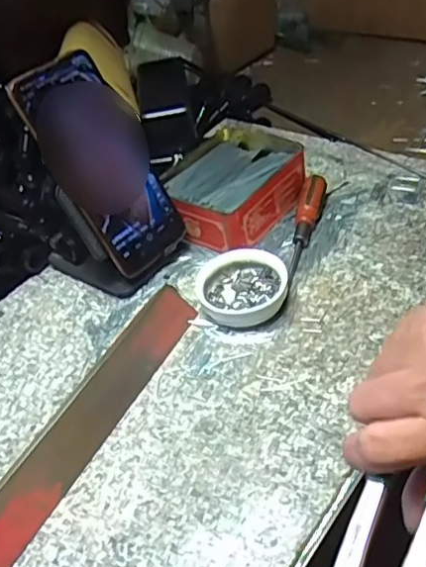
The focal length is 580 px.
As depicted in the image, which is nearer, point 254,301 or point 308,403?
point 308,403

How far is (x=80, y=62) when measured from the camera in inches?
19.02

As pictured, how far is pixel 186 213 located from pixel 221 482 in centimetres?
25.4

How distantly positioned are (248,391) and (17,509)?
0.566 feet

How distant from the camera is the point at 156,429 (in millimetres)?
401

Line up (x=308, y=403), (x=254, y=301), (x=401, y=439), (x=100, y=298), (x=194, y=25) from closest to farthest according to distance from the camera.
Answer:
(x=401, y=439)
(x=308, y=403)
(x=254, y=301)
(x=100, y=298)
(x=194, y=25)

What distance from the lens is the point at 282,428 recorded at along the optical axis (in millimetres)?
381

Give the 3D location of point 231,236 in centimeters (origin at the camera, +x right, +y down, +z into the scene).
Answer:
(1.6, -4.0, 51.4)

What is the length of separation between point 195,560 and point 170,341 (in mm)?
181

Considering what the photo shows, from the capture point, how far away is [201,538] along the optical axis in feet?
1.092

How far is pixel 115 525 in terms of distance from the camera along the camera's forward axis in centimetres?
35.0

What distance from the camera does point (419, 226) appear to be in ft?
1.693

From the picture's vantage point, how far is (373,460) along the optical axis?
232mm

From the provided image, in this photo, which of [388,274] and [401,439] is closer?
[401,439]

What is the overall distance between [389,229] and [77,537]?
0.364m

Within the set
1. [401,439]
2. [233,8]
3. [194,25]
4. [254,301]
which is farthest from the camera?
[233,8]

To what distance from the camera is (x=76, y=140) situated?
1.588ft

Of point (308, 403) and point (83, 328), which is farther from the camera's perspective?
point (83, 328)

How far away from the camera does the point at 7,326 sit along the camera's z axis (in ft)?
1.696

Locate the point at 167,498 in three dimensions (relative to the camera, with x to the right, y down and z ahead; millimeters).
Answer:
(-29, 138, 358)

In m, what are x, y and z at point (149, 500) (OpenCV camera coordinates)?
(-0.041, 0.140, 0.360)

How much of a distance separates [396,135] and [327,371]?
1.243 ft

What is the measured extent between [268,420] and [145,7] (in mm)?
630
